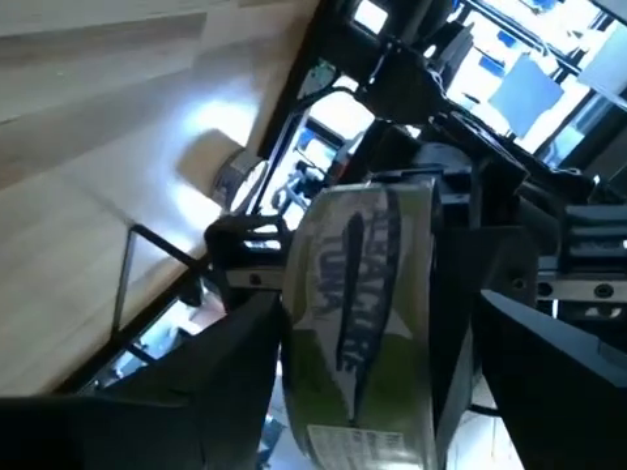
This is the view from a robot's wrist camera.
(1) Estimate the true distance between the spot at (470,242) and the spot at (165,35). [centimeters]
Solution: 25.1 centimetres
(2) Estimate, in the real 3D scene, the distance from the spot at (38,183) to the spot at (352,196). [centimeters]
Solution: 23.9 centimetres
(3) Compared with the spot at (89,106), is the spot at (352,196) farther from the camera? (Y/N)
Solution: N
(4) Where along the depth axis is the spot at (250,234), counting from the camera? [centimeters]
Solution: 18.7 centimetres
